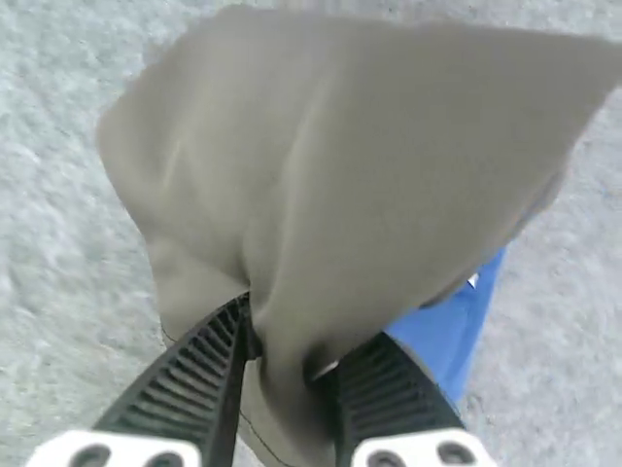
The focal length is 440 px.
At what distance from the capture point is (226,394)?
0.09m

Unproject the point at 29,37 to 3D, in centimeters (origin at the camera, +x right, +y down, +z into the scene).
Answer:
(-15.5, -10.7, 24.5)

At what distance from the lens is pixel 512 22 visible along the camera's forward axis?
299mm

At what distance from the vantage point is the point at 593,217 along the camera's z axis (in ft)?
1.10

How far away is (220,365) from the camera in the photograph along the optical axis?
98mm

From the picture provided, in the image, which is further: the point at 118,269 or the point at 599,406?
the point at 599,406

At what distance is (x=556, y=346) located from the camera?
1.120 ft

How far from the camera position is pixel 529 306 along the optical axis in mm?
333

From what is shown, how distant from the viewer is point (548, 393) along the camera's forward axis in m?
0.34

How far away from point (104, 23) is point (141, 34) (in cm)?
2.1

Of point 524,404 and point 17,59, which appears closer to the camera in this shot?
point 17,59

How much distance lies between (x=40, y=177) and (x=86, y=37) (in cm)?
8.3

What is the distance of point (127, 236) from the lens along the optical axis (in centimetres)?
26.2

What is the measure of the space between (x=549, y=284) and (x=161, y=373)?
0.32 m

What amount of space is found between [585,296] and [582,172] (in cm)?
9.5

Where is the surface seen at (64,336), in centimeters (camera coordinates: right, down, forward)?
(-14.3, 6.3, 26.1)
